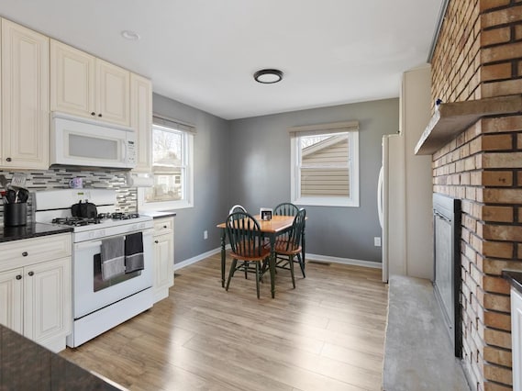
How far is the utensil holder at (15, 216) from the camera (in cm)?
215.8
